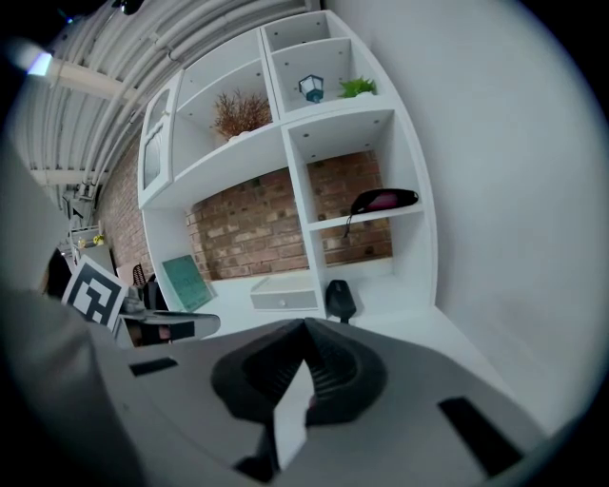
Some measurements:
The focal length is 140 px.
Comparing how far the spot at (251, 210) and the spot at (391, 235) are from the camera, the nearer is the spot at (391, 235).
The spot at (393, 213) has a depth from the camera of 27 centimetres.
Between the spot at (188, 139) and the spot at (238, 224), the greater distance from the camera belongs to the spot at (238, 224).
The spot at (233, 204) is at a depth of 66 centimetres.
The spot at (240, 280) is at a depth of 64 centimetres.
In the real scene, the spot at (251, 210) and the spot at (233, 204) are separated by 11 centimetres, point to point.
